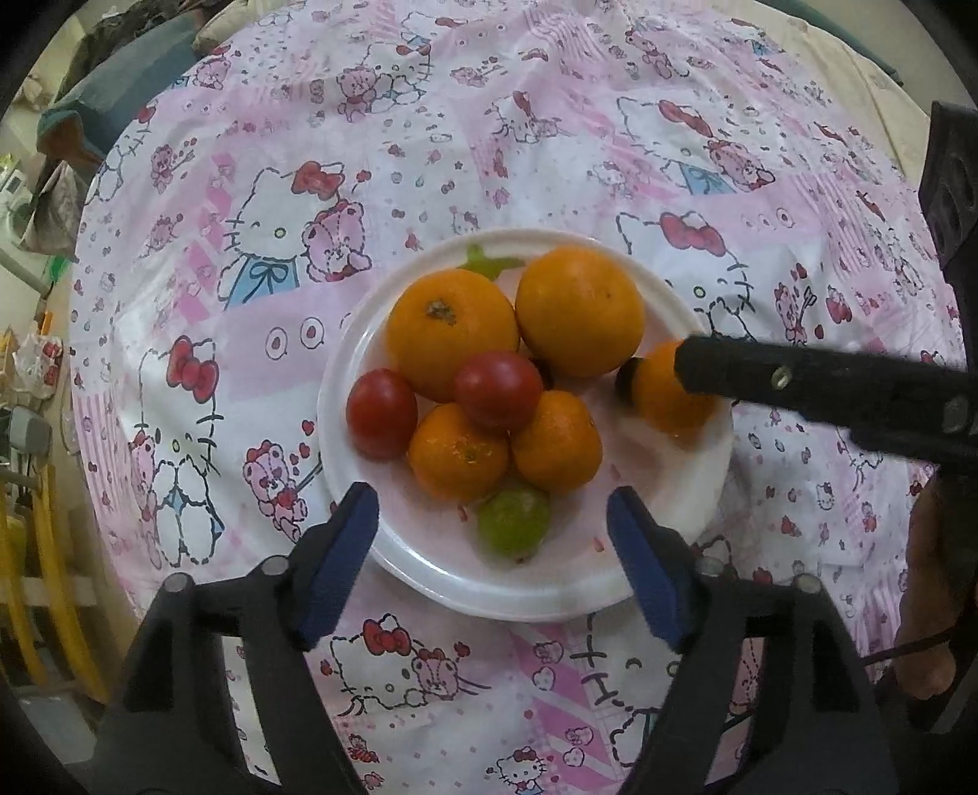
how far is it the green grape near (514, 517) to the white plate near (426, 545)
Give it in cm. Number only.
4.0
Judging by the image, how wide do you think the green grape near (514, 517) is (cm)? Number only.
3.0
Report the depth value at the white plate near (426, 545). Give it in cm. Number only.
15.0
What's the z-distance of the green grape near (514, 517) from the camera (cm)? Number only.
15.0
